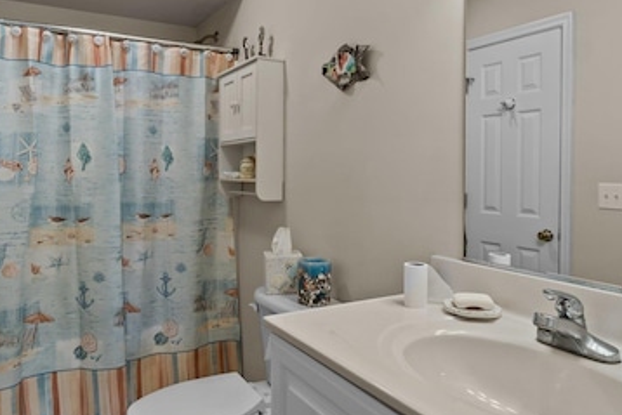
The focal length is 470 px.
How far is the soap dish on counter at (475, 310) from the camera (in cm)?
118.8
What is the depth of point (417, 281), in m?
1.294
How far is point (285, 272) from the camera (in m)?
1.973
